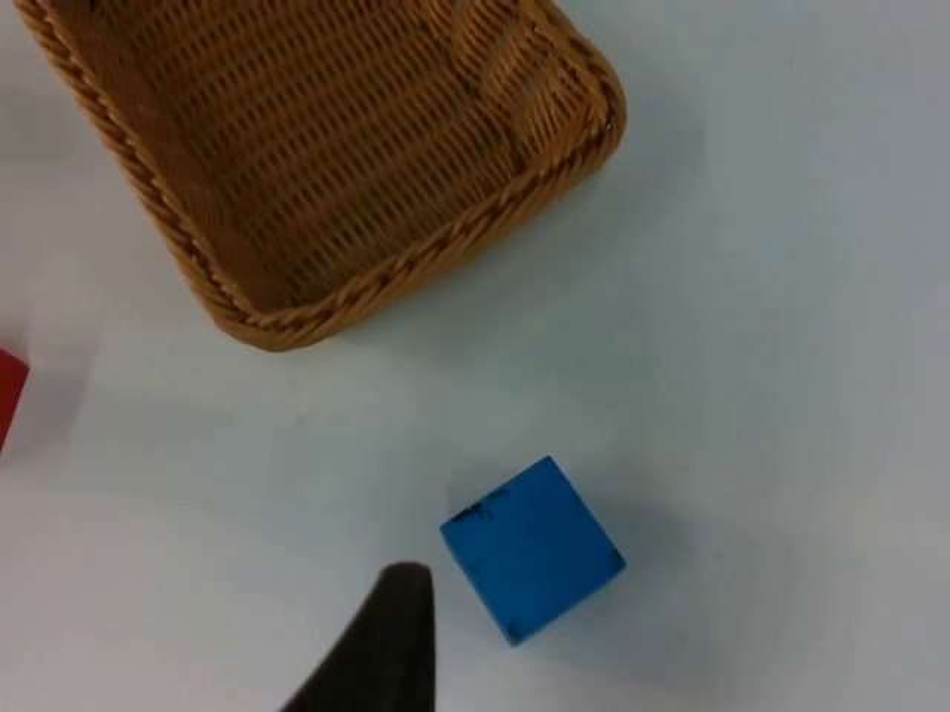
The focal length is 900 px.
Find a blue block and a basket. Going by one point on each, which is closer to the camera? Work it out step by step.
Blue block: pixel (529, 545), depth ≈ 32.7 cm
Basket: pixel (321, 152), depth ≈ 42.5 cm
Depths: 32.7 < 42.5
Closer to the camera: blue block
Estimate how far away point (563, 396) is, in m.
0.397
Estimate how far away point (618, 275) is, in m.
0.414
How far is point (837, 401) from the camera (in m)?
0.392
